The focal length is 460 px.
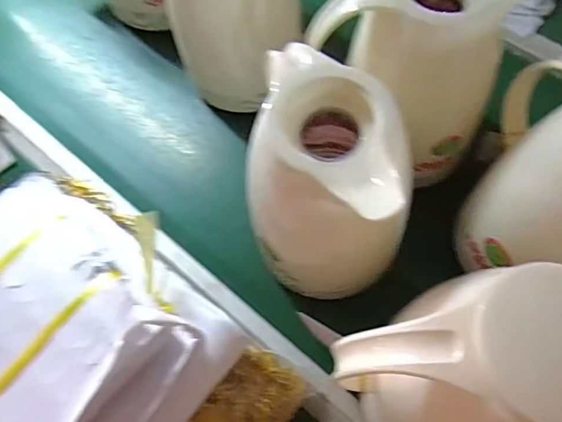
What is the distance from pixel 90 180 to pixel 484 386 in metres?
0.515

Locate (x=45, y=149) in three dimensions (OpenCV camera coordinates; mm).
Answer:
(-307, -80, 628)

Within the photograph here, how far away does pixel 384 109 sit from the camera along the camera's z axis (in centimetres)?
32.8

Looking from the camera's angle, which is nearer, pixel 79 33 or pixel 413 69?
pixel 413 69

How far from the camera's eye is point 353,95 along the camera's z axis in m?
0.343

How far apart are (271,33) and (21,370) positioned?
15.67 inches

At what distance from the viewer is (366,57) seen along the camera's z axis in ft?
1.397

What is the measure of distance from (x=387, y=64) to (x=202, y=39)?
22.2 cm

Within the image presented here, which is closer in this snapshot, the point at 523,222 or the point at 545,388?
the point at 545,388

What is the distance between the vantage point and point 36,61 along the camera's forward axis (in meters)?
0.716

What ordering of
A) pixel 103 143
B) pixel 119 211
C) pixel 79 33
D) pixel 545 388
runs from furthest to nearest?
1. pixel 79 33
2. pixel 103 143
3. pixel 119 211
4. pixel 545 388

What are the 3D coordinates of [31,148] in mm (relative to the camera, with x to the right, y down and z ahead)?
(-326, -83, 631)

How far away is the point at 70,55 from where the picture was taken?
0.702 meters

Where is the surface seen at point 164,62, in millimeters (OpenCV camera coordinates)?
(-166, -212, 673)

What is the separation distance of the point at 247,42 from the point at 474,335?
39.9 centimetres

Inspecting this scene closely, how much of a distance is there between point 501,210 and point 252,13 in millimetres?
321

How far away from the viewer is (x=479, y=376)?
0.785 feet

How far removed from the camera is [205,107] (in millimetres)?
639

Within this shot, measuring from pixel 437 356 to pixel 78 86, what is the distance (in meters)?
0.617

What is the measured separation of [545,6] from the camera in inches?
25.33

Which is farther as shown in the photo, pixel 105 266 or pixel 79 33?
pixel 79 33

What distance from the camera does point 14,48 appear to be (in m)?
0.746

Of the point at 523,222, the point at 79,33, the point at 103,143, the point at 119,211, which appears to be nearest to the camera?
the point at 523,222
